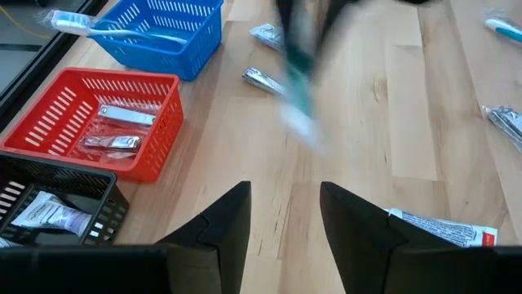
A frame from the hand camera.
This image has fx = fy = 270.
Operator: Along the horizontal axis of the image, is the red basket at (55,123) left or right of the blue basket at (185,20)?
Robot: left
Operator: Does a 18 inches forward stroke of the gripper carry the fingertips past the red basket at (55,123)? Yes or no?
Robot: Yes
Operator: Hey, if I want the gripper to keep clear of the blue basket at (185,20), should it head down or up in the picture?
Robot: down
